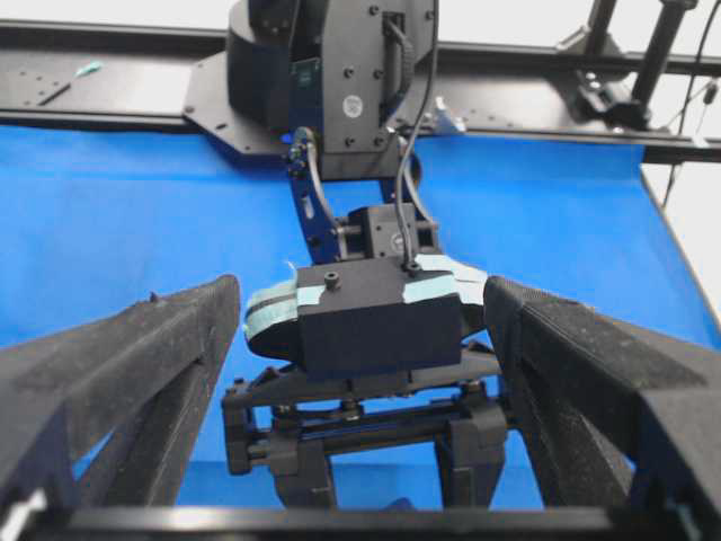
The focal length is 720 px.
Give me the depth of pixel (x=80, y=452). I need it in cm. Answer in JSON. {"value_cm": 9.2}
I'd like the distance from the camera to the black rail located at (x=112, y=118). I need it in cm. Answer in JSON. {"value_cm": 61.9}
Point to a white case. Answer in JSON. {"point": null}
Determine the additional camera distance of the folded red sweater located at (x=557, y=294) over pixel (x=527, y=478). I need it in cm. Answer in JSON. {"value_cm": null}
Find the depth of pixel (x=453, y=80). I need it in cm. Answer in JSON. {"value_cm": 73.9}
